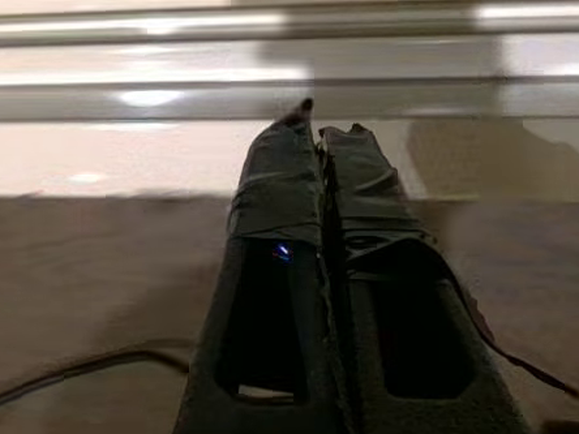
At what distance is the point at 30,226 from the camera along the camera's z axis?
66.5 cm

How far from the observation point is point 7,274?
0.69 meters

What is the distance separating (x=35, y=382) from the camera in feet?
2.36

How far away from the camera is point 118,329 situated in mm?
681

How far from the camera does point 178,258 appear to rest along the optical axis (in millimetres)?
647

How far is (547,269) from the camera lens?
2.034 ft

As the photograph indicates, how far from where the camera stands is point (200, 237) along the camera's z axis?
0.64 meters

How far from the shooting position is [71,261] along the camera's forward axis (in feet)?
2.19

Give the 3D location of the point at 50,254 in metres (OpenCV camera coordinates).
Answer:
(-0.189, 0.029, 0.669)

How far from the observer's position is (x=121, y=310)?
673mm
